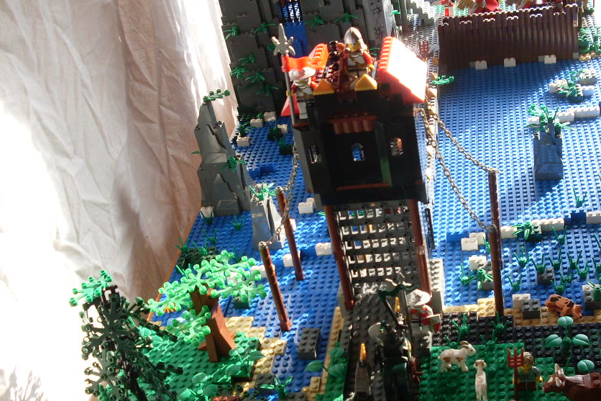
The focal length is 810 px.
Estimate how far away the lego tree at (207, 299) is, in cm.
73.9
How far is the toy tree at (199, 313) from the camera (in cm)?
73.9
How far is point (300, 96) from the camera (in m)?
0.63
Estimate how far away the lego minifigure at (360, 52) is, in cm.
63.4
